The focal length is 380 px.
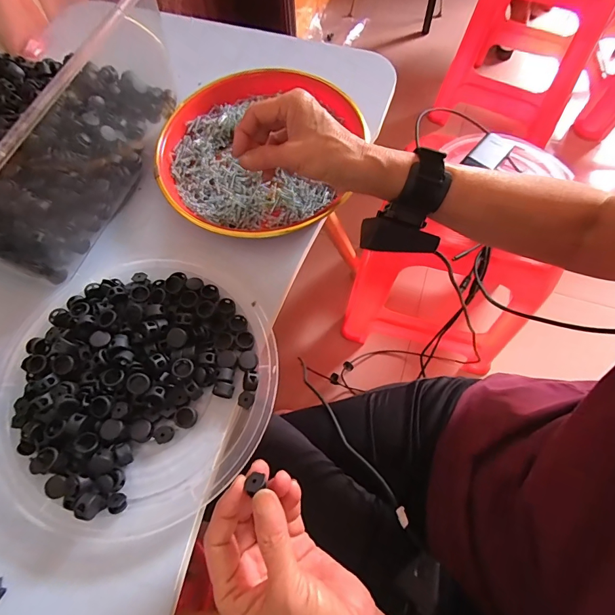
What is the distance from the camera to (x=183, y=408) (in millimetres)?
309

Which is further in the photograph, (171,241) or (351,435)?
(351,435)

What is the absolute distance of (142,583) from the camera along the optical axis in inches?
10.57

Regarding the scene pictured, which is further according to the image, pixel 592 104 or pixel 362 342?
pixel 592 104

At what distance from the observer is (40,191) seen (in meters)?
0.36

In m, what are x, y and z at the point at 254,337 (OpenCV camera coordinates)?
(-0.047, 0.026, 0.333)

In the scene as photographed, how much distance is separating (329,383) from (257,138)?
0.73m

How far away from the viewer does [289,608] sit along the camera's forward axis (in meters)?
0.20

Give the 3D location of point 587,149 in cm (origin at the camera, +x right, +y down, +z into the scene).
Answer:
(98.0, -55.5, 131.8)

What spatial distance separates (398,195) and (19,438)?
37.2cm

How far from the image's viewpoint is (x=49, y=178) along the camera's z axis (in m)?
0.37

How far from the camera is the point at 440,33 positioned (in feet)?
5.08

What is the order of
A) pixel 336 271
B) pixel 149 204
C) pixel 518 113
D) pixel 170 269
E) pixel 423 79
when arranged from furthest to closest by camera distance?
pixel 423 79 > pixel 518 113 > pixel 336 271 > pixel 149 204 > pixel 170 269

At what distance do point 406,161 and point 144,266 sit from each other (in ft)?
0.85

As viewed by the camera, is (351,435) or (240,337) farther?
(351,435)

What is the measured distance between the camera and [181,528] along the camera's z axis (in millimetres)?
275

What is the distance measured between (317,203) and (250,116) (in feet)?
0.33

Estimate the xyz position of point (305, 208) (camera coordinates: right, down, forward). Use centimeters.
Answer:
(-0.2, -10.0, 37.9)

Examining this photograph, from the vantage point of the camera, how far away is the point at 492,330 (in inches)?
32.35

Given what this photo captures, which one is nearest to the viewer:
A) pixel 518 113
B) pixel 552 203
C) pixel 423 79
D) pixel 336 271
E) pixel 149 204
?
pixel 552 203

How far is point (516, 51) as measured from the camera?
1.41 meters

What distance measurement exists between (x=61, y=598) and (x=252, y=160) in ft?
1.19

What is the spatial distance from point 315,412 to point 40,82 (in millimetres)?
483
